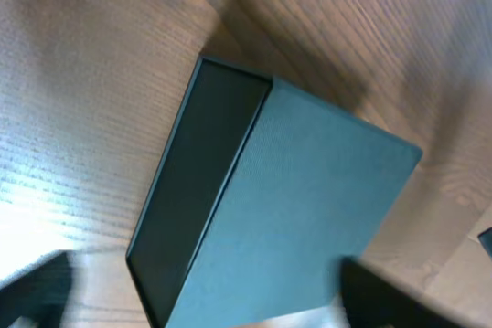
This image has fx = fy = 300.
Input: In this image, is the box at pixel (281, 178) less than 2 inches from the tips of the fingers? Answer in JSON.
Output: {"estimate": false}
